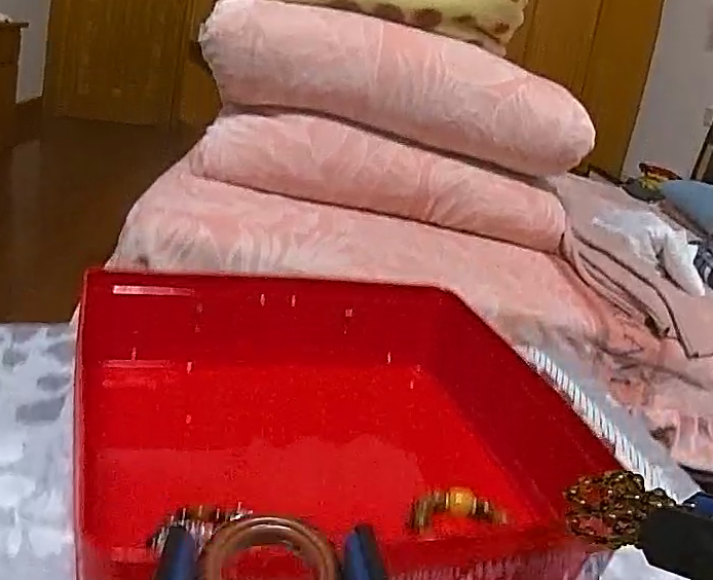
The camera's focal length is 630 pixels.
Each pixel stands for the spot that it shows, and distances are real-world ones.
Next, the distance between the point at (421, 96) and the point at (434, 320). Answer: Approximately 0.592 metres.
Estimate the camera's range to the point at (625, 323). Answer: Approximately 0.909 metres.
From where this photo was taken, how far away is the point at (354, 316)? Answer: Approximately 0.431 metres.
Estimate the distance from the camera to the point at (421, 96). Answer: Approximately 0.945 metres.
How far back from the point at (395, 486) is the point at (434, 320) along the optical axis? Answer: Approximately 0.112 metres.
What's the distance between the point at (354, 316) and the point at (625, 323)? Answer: Approximately 0.634 metres.
